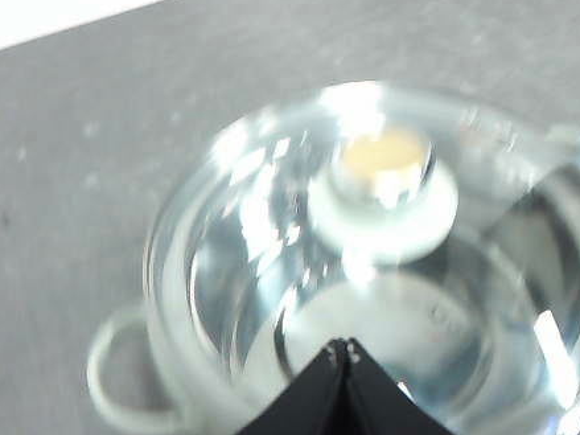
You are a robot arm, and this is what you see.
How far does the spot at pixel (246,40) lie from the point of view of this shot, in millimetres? Roughly 698 millimetres from the viewpoint.
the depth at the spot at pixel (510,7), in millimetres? About 696 millimetres from the camera.
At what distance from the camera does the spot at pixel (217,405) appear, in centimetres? I'd estimate 25 centimetres.
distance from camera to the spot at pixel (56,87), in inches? Somewhere near 26 inches.
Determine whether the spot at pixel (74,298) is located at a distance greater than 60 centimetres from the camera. no
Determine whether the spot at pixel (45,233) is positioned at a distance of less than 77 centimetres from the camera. yes
